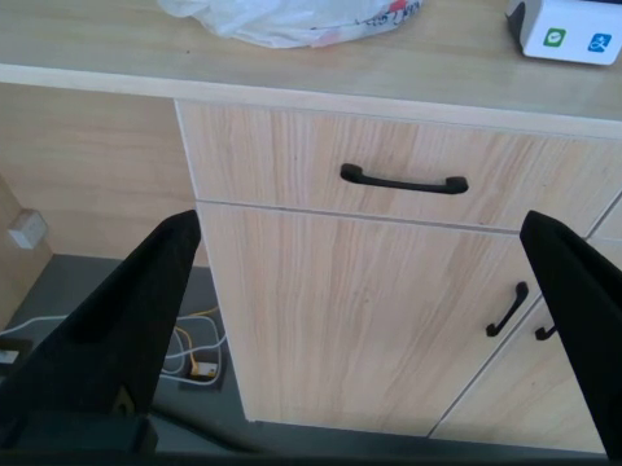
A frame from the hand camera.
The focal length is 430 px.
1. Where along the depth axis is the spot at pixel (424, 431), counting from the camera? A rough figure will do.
989 mm
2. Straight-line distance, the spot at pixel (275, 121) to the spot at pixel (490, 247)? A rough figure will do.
285 mm
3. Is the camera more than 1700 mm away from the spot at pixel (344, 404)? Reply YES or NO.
NO
